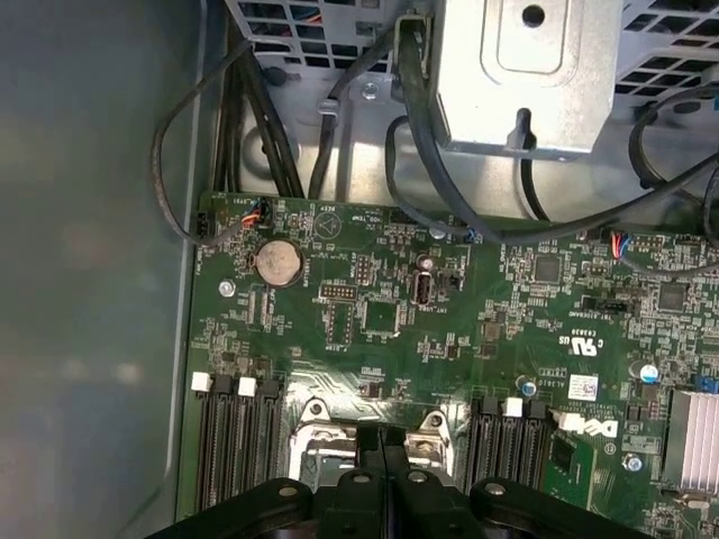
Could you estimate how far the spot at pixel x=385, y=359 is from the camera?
8.1 inches
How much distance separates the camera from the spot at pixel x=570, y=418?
7.3 inches
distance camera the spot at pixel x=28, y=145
4.1 inches
